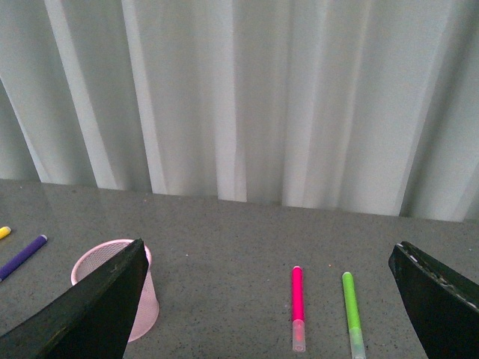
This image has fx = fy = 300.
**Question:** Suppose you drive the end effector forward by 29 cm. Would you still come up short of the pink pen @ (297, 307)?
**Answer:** no

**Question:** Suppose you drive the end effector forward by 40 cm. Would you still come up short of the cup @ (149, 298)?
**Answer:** no

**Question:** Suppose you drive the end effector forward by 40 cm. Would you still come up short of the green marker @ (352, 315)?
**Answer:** no

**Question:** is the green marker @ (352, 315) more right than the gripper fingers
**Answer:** yes

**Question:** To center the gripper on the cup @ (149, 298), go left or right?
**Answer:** left

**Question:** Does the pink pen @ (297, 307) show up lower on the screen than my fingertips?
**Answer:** yes

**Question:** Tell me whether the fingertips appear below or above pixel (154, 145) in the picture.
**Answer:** below

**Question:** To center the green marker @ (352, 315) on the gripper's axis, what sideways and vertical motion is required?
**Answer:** 5.5 in right, then 10.9 in down

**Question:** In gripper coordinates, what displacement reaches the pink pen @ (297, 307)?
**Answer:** 2.8 in right, then 11.0 in down, then 7.5 in forward

